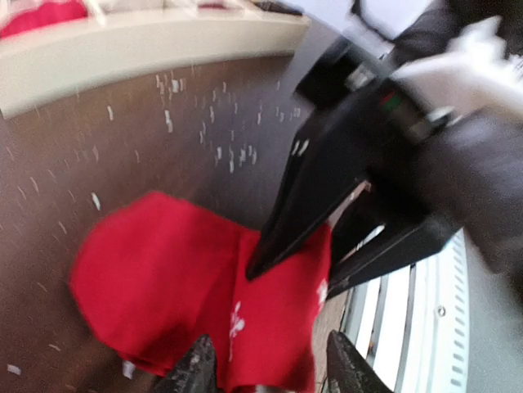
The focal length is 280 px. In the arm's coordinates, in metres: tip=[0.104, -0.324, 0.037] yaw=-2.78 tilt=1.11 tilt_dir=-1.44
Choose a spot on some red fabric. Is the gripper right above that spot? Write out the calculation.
Red fabric: pixel (158, 282)
Going straight down, the gripper lands at: (271, 345)
Error right in the picture ≈ -0.044 m
Error up in the picture ≈ 0.025 m
Picture right, in the arm's axes = (cos(yaw), sin(yaw)) = (cos(-2.78), sin(-2.78)) = (-0.935, -0.354)
Picture up, in the arm's axes = (-sin(yaw), cos(yaw)) = (0.354, -0.935)
Move = error right × picture right + error up × picture up = -0.044 × (-0.935, -0.354) + 0.025 × (0.354, -0.935) = (0.050, -0.008) m
New position = tip + move = (0.104, -0.324) + (0.050, -0.008) = (0.154, -0.332) m
Length of the move = √(0.050² + (-0.008)²) = 0.051 m
Lined up (within 0.02 m)? 0.051 ≥ 0.02, so no
